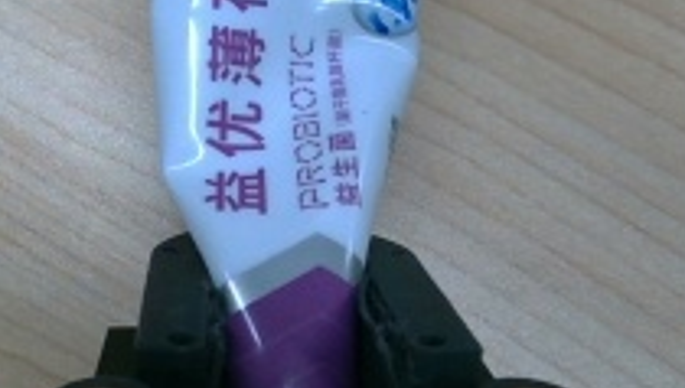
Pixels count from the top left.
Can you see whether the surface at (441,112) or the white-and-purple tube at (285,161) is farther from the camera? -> The surface at (441,112)
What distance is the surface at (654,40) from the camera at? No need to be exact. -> 0.14 metres
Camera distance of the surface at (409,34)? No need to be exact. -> 0.09 metres
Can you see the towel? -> Nope
